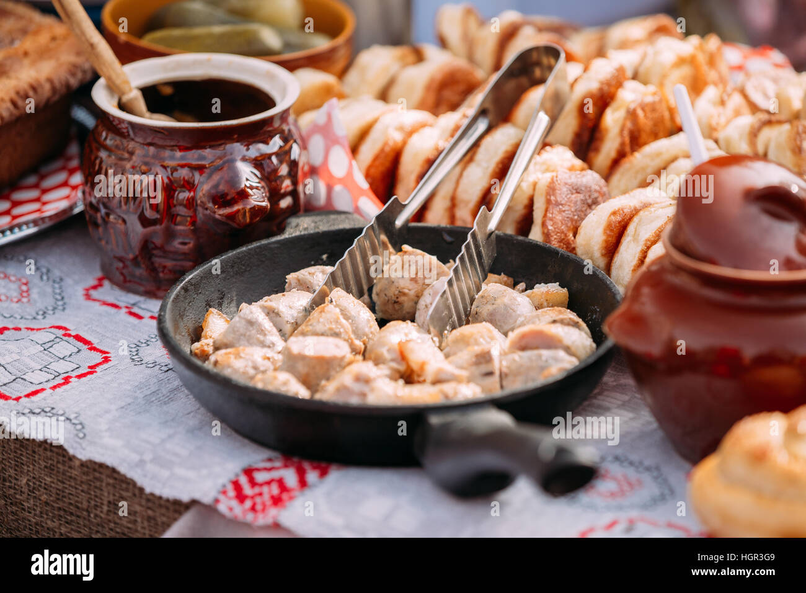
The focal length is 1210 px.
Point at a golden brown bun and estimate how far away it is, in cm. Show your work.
Pixel: (651, 162)
Edge pixels: (607, 183), (712, 140)
Apparent span = sqrt((712 - 607)**2 + (183 - 140)**2) = 113 px
Actual span ~ 6.9 cm
Depth = focal length * actual span / apparent span = 1210 * 6.9 / 113 = 73.9 cm
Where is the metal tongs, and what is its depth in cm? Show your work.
Pixel: (451, 157)
Edge pixels: (311, 307), (563, 51)
Apparent span = sqrt((563 - 311)**2 + (307 - 51)**2) = 359 px
Actual span ~ 20.5 cm
Depth = focal length * actual span / apparent span = 1210 * 20.5 / 359 = 69.1 cm
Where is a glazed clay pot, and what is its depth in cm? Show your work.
Pixel: (190, 174)
Edge pixels: (101, 252), (294, 82)
Apparent span = sqrt((294 - 101)**2 + (252 - 82)**2) = 257 px
Actual span ~ 14.9 cm
Depth = focal length * actual span / apparent span = 1210 * 14.9 / 257 = 70.2 cm
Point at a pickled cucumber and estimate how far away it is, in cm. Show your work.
Pixel: (220, 39)
Edge pixels: (142, 37), (281, 40)
Apparent span = sqrt((281 - 142)**2 + (40 - 37)**2) = 139 px
Actual span ~ 9.7 cm
Depth = focal length * actual span / apparent span = 1210 * 9.7 / 139 = 84.4 cm
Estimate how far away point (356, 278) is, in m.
0.664
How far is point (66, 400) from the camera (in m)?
0.621
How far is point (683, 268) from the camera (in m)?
0.536
